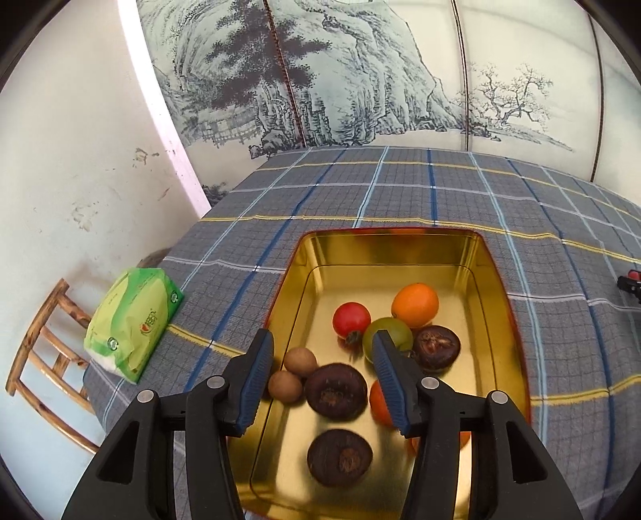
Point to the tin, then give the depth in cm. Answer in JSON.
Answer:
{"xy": [496, 281], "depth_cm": 16.0}

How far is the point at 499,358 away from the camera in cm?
14.2

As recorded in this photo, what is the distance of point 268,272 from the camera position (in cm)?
28.7

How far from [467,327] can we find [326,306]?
0.135 metres

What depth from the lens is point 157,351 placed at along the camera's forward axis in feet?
0.740

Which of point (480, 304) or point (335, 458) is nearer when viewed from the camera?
point (335, 458)

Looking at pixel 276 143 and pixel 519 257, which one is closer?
pixel 519 257

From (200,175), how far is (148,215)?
0.874ft

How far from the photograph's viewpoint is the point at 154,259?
0.824 meters

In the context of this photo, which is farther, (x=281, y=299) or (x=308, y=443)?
(x=281, y=299)

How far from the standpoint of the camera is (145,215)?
755mm

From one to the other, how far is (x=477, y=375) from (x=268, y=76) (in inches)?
31.71

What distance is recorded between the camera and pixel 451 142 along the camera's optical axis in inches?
22.32

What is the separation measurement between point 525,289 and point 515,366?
12.5 cm

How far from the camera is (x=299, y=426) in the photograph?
0.157 meters

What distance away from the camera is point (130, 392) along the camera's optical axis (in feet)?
0.620

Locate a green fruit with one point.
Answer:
(394,332)

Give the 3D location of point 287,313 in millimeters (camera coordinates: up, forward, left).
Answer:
(-36, 204, 29)

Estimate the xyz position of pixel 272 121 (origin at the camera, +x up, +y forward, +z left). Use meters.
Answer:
(0.465, 0.654, 0.152)

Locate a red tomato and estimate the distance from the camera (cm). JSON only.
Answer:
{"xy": [351, 324], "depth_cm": 18.6}
